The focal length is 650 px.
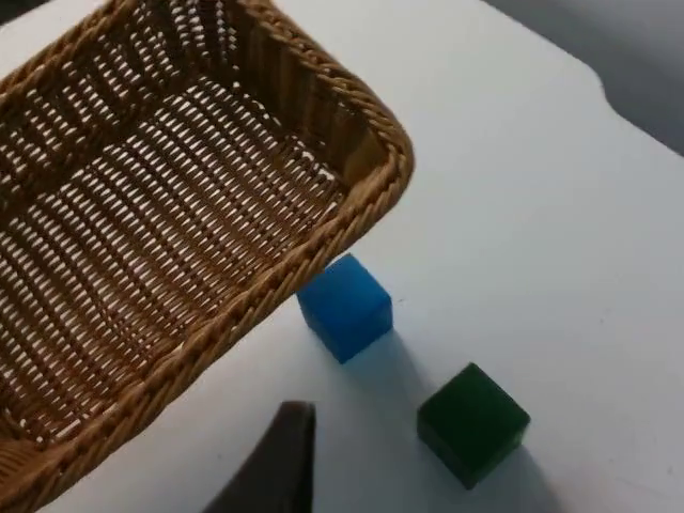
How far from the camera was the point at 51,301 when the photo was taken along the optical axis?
1.302ft

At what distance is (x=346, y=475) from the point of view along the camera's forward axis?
0.441 m

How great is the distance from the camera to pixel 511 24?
66.7 centimetres

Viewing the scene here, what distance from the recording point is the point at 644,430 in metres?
0.440

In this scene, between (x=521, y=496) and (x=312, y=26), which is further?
(x=312, y=26)

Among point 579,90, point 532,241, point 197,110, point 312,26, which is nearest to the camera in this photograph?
point 197,110

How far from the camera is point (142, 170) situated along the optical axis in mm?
429

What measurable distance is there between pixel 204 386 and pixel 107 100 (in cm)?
21.0

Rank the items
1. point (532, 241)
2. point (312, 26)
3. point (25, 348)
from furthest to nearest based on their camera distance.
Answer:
point (312, 26) > point (532, 241) > point (25, 348)

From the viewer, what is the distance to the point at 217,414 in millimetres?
471

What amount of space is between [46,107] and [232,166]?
0.378ft

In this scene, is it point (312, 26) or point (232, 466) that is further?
point (312, 26)

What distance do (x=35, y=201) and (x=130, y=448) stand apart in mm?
181

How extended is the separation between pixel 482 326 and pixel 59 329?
29.2cm

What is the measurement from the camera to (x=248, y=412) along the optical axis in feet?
1.542

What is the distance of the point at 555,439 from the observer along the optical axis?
1.448 feet

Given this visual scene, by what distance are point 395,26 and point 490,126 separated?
17.0 centimetres

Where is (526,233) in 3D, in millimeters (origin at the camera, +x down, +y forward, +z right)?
(-34, 532, 151)

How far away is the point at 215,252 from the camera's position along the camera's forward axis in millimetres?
401

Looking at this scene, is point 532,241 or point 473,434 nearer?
point 473,434

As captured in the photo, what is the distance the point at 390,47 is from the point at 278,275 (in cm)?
43.7

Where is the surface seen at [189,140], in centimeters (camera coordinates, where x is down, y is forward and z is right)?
(-9.0, 43.5, -10.1)

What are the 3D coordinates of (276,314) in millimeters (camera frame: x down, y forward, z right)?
(31, 512, -51)
